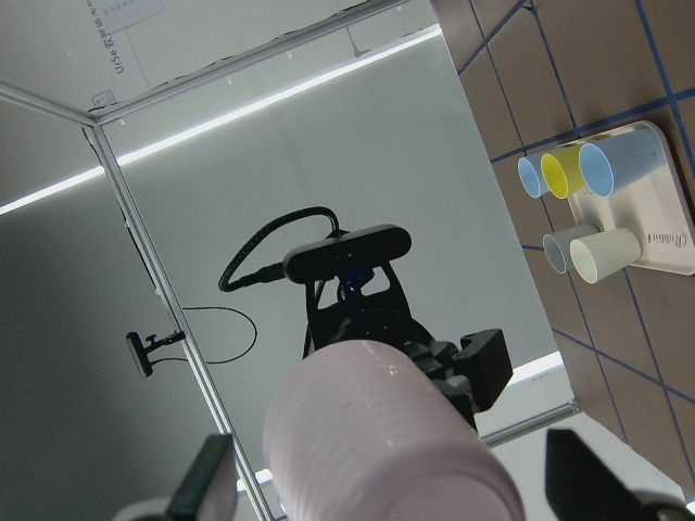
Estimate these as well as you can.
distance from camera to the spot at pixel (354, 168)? 241.6 cm
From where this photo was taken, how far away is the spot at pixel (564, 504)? 13.3 cm
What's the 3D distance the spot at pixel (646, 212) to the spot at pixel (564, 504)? 73.9 cm
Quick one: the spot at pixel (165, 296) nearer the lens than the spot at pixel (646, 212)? no
